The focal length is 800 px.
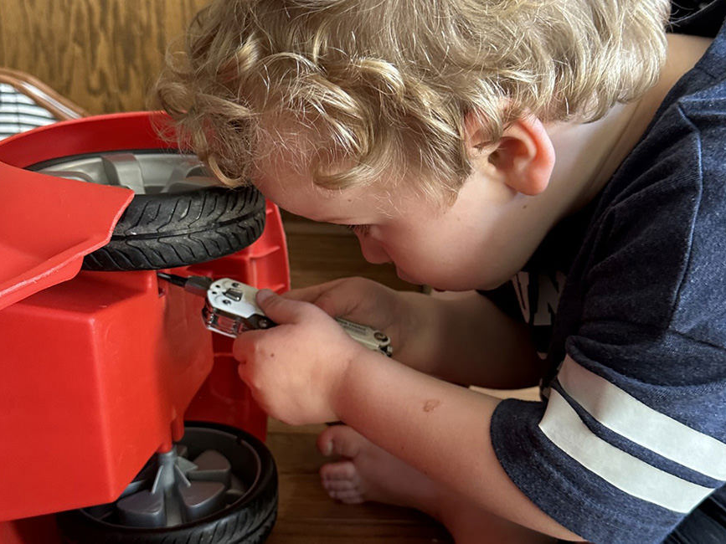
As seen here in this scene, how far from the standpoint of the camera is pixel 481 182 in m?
0.64

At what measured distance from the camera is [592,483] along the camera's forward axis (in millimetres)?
576

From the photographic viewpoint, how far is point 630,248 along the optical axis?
1.89 feet

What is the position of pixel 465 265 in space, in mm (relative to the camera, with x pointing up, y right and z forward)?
(6, 91, 706)

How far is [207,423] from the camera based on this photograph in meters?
0.81

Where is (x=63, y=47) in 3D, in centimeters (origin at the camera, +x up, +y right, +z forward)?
(33, -44, 118)

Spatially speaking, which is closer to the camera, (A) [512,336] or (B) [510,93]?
(B) [510,93]

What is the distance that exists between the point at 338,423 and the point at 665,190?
56 centimetres

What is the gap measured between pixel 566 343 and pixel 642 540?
6.2 inches

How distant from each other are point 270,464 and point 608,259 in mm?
374

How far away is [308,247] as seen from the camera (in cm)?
163

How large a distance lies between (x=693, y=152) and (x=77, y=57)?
944mm

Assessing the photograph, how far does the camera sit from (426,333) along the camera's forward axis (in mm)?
947

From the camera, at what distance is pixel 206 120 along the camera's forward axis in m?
0.63

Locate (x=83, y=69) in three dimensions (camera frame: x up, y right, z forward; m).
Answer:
(0.30, -0.42, 1.20)

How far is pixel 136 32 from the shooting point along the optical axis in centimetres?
119

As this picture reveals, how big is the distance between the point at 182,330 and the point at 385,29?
1.03ft

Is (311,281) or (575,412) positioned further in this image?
(311,281)

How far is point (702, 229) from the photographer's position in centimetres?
53

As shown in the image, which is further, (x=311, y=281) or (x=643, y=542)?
(x=311, y=281)

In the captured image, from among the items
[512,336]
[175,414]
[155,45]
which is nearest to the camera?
[175,414]

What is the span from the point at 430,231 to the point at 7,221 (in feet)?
1.07

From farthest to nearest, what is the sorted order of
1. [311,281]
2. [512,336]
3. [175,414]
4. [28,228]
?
[311,281] > [512,336] > [175,414] > [28,228]
